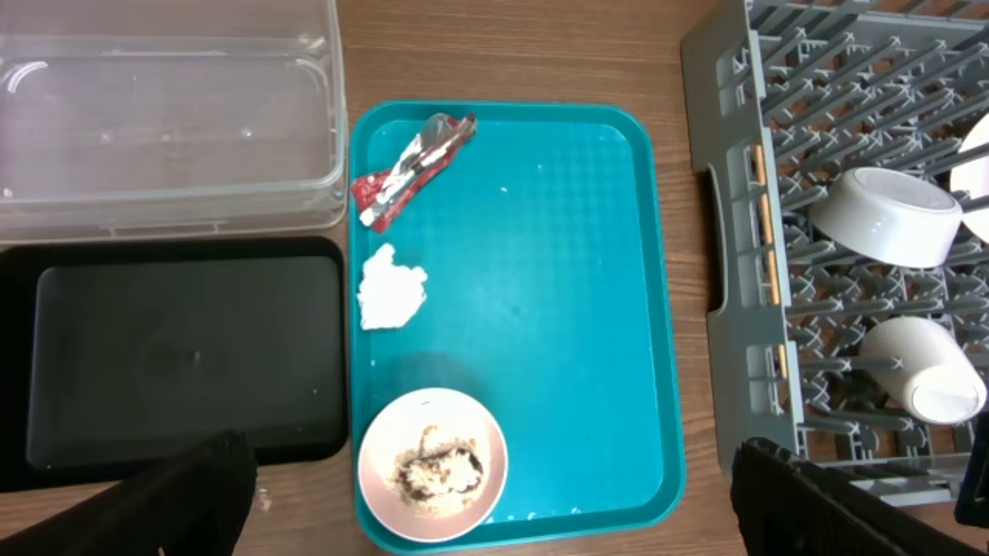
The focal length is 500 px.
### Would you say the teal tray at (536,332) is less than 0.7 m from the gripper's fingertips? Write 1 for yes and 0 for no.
1

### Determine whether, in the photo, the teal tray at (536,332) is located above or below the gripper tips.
above

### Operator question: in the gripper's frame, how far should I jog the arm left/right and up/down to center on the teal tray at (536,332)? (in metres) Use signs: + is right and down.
0.039, 0.187

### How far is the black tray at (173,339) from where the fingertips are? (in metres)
0.436

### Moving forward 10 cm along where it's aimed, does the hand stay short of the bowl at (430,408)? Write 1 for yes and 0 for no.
1

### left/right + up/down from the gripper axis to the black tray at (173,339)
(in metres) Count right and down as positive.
-0.278, 0.164

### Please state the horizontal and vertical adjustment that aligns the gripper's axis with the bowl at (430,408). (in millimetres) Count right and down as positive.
-56, 217

